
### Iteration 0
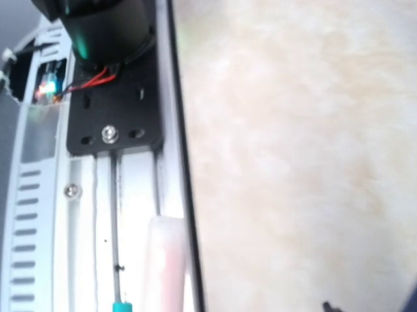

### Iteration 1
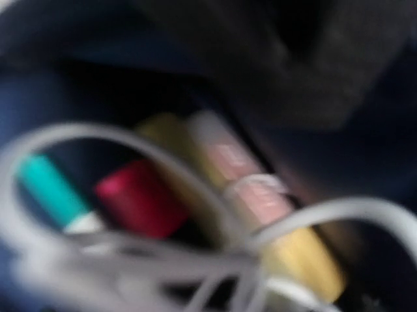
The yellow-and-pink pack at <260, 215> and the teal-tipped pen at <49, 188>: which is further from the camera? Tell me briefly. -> The yellow-and-pink pack, by depth.
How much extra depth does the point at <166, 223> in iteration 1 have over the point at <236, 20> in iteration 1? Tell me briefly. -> About 0.086 m further away.
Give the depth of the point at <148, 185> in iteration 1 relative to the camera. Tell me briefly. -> It's 0.125 m away.
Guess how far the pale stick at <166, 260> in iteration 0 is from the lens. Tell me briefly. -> I'd say 0.191 m.
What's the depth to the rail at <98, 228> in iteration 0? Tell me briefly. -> I'd estimate 0.205 m.
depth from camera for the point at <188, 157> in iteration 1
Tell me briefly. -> It's roughly 0.142 m from the lens.
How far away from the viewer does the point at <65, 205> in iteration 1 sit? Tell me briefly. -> Estimated at 0.115 m.
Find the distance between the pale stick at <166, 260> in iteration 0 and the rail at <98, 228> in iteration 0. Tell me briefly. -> Best guess: 0.050 m.
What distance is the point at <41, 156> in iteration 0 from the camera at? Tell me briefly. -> The depth is 0.230 m.
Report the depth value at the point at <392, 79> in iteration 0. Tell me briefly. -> I'd say 0.242 m.
